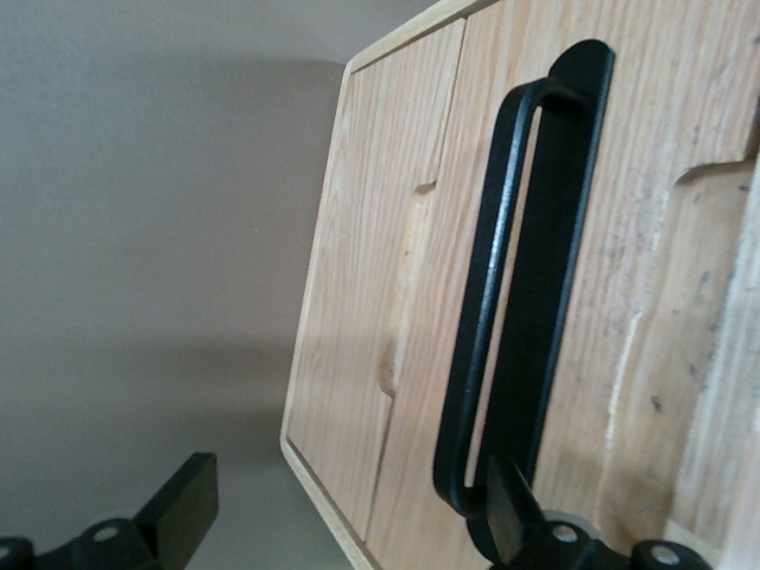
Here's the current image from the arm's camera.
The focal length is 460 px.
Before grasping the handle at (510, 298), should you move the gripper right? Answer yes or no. Yes.
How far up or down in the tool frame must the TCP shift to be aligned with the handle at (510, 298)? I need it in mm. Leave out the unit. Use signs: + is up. 46
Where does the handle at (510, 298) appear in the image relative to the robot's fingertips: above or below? Above.
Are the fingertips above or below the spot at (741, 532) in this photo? Above.
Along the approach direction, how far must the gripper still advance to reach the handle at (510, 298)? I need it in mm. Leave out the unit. 25
